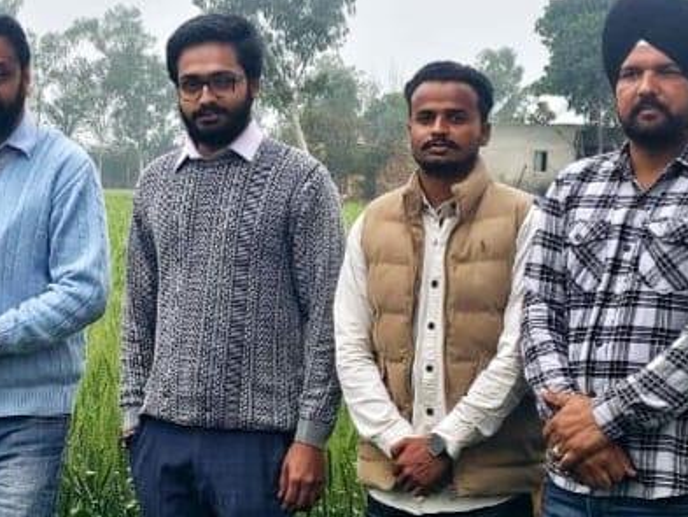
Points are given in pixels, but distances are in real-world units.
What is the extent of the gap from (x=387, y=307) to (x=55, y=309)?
2.42 feet

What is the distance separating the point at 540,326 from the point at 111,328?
13.4 ft

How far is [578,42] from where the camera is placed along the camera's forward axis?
176 feet

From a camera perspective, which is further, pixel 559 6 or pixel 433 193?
pixel 559 6

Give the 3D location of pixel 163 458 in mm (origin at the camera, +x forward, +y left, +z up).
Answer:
(3087, 393, -437)

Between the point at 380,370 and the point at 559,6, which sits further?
the point at 559,6

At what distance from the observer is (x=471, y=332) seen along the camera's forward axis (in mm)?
2988

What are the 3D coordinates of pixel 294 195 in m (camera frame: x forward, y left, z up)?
(3.10, 0.11, 0.14)

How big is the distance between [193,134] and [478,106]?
0.61 metres

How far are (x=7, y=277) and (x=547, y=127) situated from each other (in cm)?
4883

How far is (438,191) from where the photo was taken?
10.00ft

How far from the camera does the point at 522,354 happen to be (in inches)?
112

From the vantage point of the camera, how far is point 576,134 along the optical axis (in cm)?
4898

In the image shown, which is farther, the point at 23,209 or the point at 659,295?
the point at 23,209

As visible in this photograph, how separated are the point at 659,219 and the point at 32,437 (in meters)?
1.44

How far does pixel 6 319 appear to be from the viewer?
3.09m

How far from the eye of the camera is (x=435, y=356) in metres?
2.99

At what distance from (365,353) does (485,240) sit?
344 millimetres

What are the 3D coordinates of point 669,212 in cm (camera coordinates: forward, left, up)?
(267, -58, 8)

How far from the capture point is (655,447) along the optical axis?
262 cm

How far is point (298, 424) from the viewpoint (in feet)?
9.99

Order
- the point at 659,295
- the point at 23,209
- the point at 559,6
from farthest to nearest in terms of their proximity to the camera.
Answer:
the point at 559,6 > the point at 23,209 > the point at 659,295

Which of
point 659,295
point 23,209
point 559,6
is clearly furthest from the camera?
point 559,6
